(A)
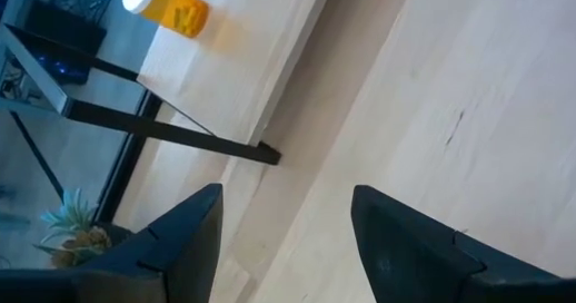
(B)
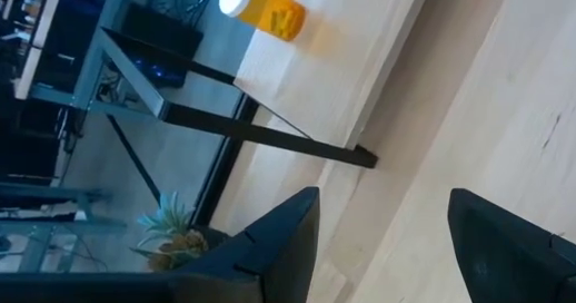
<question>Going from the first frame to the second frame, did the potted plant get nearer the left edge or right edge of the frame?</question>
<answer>right edge</answer>
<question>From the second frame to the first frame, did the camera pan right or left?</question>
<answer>right</answer>
